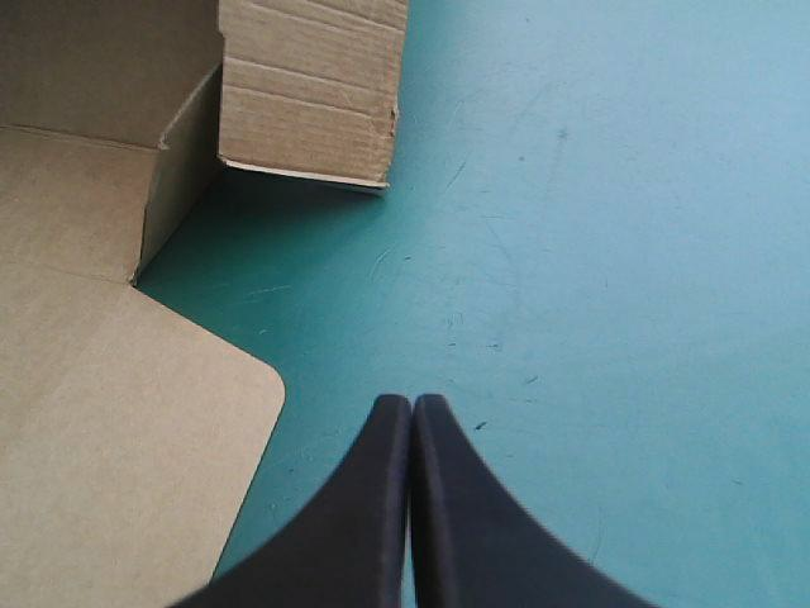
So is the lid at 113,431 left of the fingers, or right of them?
left

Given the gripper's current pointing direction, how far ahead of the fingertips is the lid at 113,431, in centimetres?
11.9

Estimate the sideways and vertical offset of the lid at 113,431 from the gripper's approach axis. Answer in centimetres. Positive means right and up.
(-12.2, -8.0)

